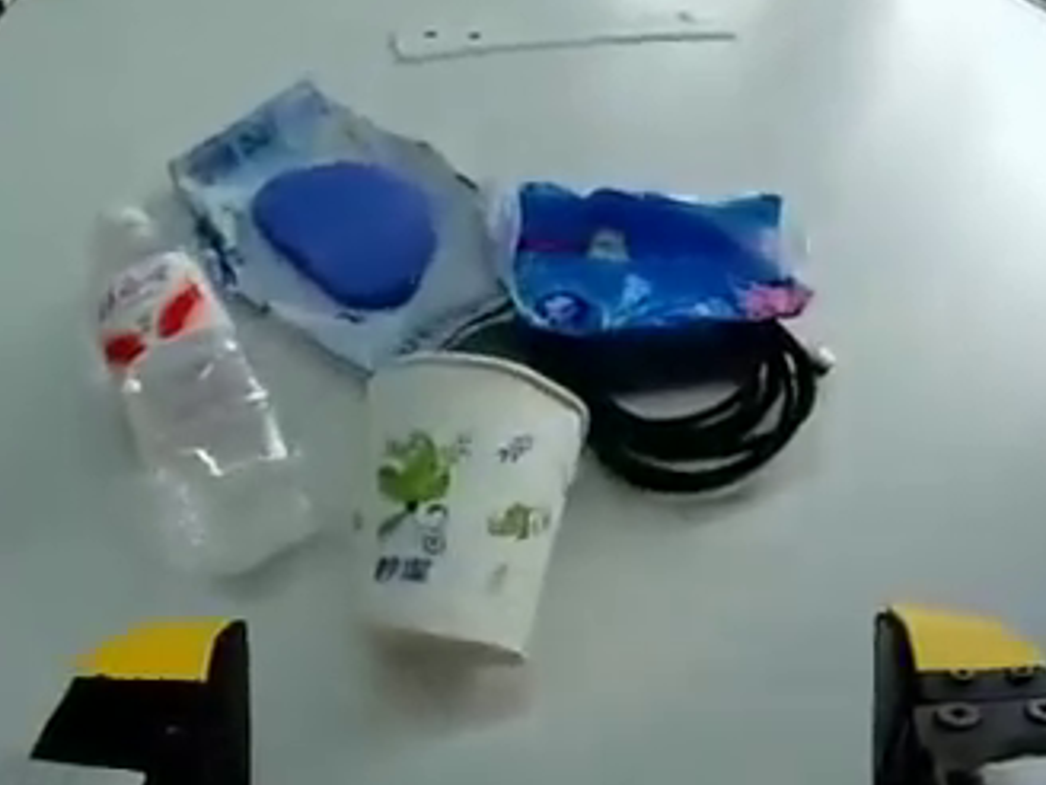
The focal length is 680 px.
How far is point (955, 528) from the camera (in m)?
0.24
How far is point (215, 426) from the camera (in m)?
0.20
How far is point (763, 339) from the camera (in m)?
0.28
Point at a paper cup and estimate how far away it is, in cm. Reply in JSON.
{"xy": [473, 432], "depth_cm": 18.6}
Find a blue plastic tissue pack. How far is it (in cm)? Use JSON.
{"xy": [339, 224], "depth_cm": 31.1}
